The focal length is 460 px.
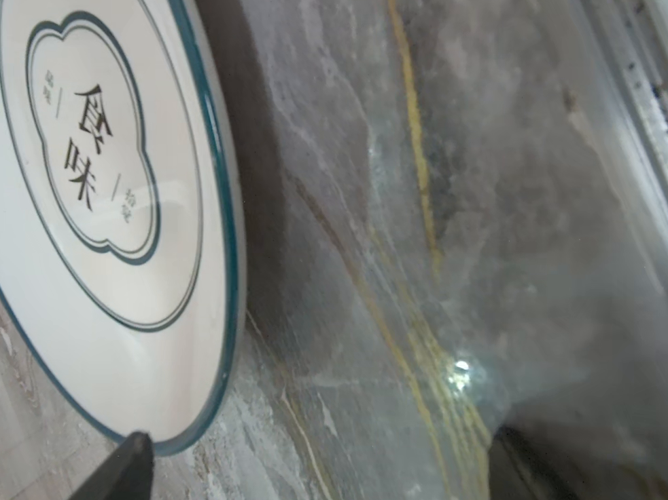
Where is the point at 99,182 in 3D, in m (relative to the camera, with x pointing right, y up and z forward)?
(-0.084, 0.023, 0.160)

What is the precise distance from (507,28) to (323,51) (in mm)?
37

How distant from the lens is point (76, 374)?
0.623 ft

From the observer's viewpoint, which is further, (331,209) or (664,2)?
(331,209)

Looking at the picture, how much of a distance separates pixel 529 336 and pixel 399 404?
39 millimetres

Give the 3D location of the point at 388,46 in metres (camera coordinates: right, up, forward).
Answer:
(0.010, 0.037, 0.084)

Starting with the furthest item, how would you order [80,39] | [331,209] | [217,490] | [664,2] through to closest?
1. [217,490]
2. [80,39]
3. [331,209]
4. [664,2]

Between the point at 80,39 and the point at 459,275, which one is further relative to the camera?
the point at 80,39

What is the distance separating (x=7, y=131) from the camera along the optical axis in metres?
0.183

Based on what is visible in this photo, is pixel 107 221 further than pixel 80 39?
Yes

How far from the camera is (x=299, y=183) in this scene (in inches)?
4.31

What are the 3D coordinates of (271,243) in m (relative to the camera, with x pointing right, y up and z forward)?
(-0.017, 0.002, 0.123)

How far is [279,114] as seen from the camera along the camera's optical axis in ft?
0.346

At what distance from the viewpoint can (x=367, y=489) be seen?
0.133 metres

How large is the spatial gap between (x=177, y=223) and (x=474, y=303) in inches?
3.41

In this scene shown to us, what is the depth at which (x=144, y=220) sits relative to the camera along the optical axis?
14.9cm

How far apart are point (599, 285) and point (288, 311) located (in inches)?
3.02

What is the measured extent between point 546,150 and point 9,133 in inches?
8.06

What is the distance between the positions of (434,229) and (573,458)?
48 mm

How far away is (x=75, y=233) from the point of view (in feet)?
0.606

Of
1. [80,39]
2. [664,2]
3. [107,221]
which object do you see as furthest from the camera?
[107,221]

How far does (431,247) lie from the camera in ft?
0.310

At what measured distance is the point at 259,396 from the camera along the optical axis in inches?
5.92
